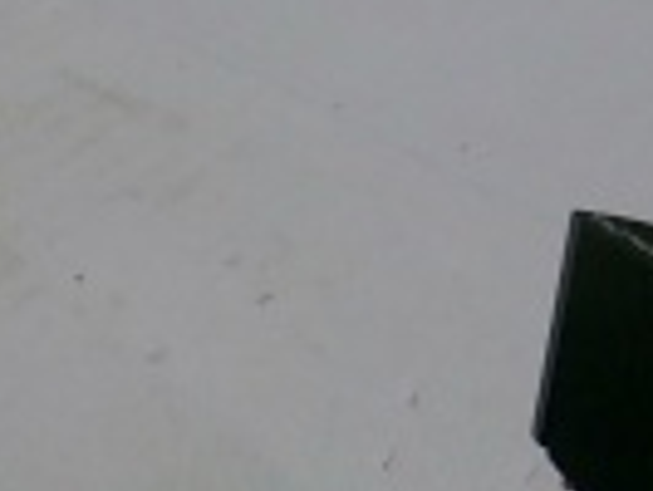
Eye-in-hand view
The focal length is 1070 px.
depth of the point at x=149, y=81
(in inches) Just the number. 12.7
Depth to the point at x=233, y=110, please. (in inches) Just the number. 12.4
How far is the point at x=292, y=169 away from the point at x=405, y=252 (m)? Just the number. 0.041
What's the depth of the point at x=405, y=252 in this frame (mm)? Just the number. 276
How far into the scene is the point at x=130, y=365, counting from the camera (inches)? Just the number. 9.1
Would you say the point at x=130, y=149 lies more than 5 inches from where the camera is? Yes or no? yes
